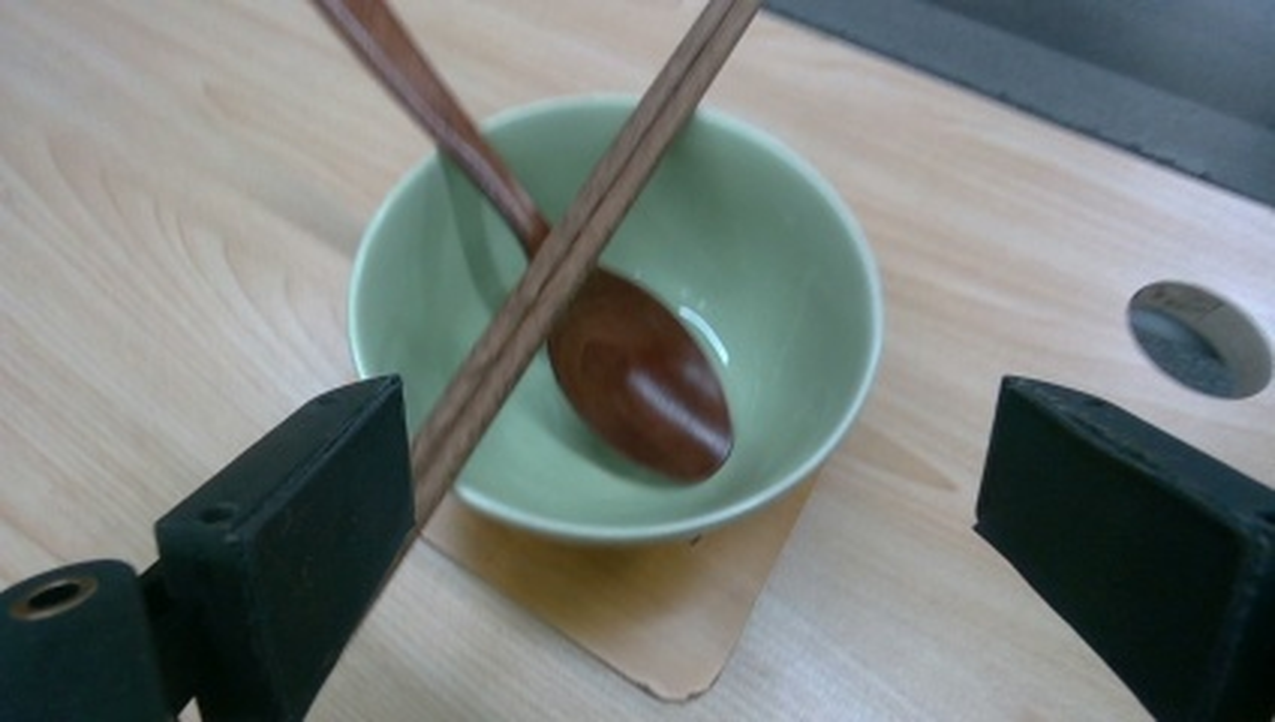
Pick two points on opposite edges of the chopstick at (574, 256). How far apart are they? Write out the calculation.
Real size ~ 1.2 cm
Endpoints: (549, 240), (592, 268)
Size in the image = sqrt((592 - 549)**2 + (268 - 240)**2) = 51 px
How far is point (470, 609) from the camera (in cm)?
17.8
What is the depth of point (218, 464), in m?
0.194
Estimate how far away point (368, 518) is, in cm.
7.7
